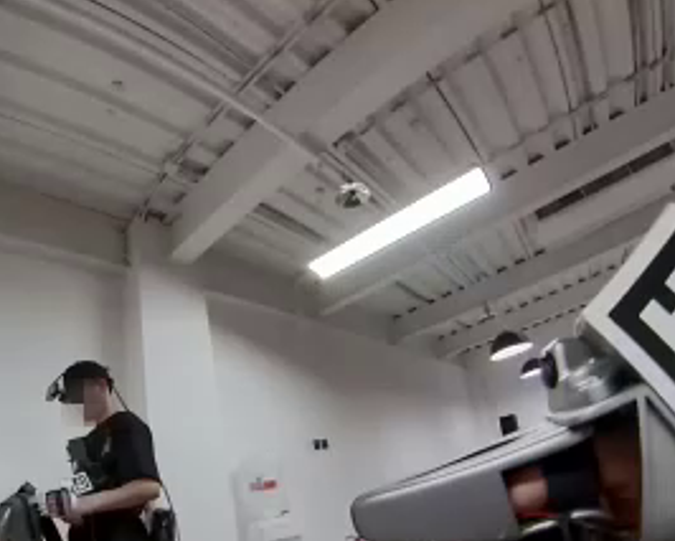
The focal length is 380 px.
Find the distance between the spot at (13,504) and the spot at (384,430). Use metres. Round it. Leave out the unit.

3.93

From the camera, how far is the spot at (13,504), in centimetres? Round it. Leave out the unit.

73

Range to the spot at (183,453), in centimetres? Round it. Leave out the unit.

184

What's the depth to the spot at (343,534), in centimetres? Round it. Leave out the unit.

299

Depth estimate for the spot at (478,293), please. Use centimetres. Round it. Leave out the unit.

477

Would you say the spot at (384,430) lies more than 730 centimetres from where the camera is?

No

